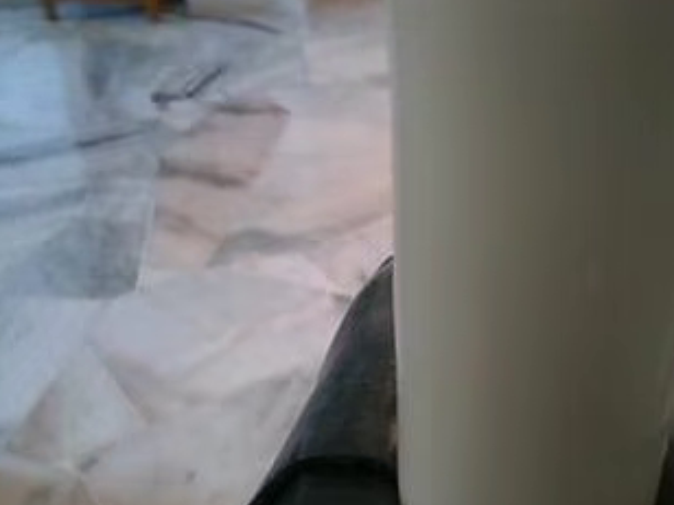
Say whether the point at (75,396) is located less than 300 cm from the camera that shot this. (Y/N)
Y

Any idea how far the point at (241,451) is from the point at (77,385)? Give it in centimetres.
27.8

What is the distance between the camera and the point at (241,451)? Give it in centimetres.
109.5

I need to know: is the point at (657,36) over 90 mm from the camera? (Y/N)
N

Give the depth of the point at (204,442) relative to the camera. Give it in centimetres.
111.7

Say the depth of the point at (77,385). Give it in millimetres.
1234

